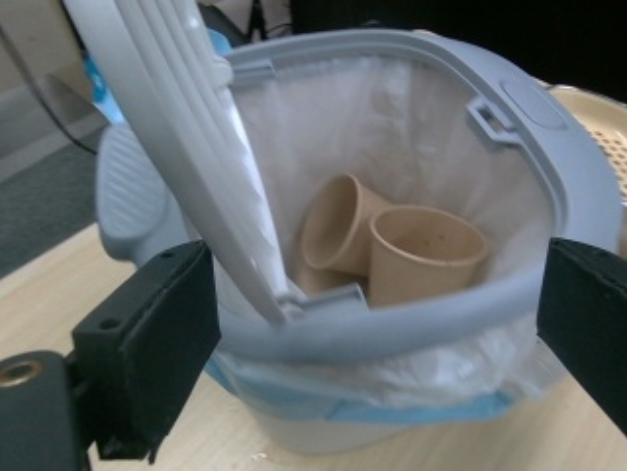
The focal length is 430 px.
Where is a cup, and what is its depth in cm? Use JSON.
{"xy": [453, 252], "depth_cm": 28.6}
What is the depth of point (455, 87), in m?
0.239
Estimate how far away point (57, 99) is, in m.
1.590
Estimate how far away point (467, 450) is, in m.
0.343
